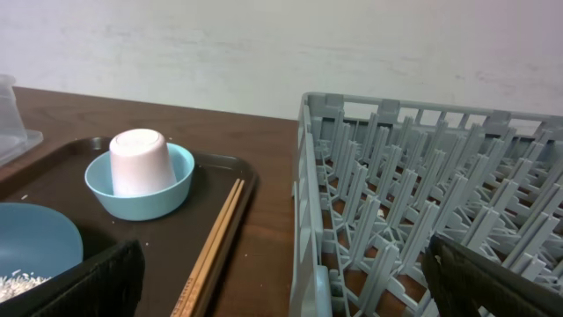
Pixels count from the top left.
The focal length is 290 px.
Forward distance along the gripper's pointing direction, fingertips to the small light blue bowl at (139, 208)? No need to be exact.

Approx. 7 inches.

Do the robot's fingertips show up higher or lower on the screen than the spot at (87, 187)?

In the picture, the robot's fingertips appear lower than the spot at (87, 187).

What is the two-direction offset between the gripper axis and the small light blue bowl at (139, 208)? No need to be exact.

The gripper should go 6 inches left and 4 inches down.

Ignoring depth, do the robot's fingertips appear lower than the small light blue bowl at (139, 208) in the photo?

Yes.

